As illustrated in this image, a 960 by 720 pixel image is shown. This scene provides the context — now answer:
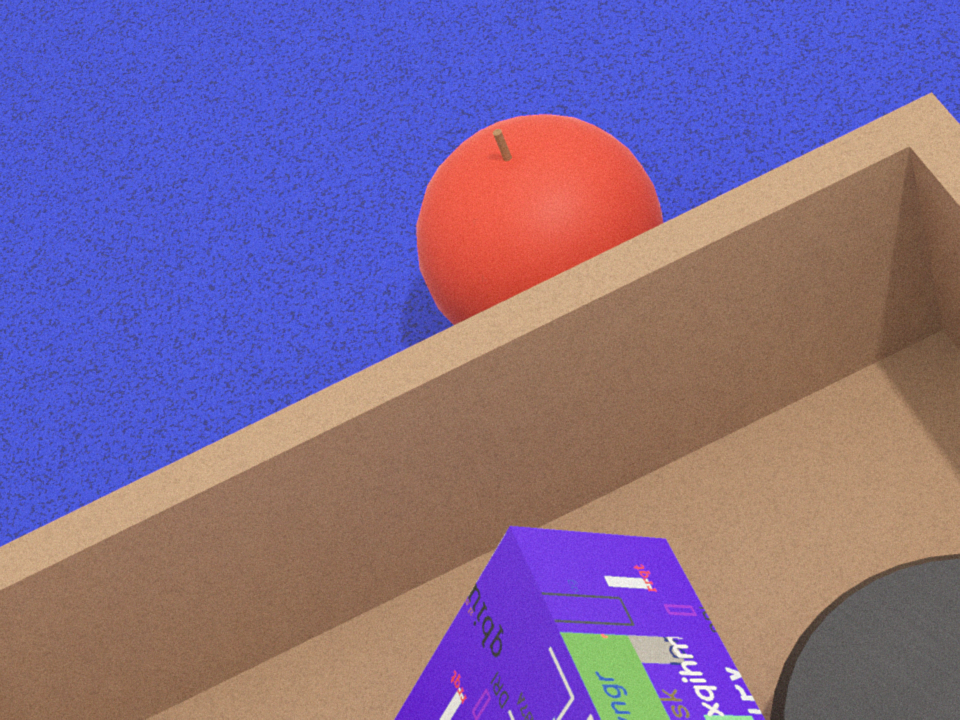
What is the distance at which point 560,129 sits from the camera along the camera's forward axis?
524mm

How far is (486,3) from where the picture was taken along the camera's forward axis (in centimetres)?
67.1

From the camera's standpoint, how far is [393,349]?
57.7cm

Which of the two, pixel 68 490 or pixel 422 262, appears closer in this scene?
pixel 422 262

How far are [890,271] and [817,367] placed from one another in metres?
0.034

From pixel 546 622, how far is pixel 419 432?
0.334 ft

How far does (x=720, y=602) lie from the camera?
18.98 inches

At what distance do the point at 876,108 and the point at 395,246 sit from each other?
15.8cm

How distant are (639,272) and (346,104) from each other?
224mm

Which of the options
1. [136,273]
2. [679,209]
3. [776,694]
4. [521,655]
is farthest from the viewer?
[136,273]

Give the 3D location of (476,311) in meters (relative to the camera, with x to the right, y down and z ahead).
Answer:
(-0.001, -0.013, 0.521)

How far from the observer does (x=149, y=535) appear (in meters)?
0.465

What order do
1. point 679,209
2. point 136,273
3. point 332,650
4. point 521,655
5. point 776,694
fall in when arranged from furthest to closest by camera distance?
point 136,273, point 679,209, point 332,650, point 776,694, point 521,655

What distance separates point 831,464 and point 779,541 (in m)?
0.027

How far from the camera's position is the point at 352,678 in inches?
19.74

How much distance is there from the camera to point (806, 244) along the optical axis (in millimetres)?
474

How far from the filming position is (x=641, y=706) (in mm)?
370

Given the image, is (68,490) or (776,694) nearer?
(776,694)

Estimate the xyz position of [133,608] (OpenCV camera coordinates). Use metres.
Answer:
(-0.089, 0.064, 0.481)

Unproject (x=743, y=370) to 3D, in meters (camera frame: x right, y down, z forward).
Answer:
(0.070, 0.003, 0.499)

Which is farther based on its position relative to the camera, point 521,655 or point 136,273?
point 136,273

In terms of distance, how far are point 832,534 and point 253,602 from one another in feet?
0.500

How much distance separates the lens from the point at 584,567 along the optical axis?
39.8cm
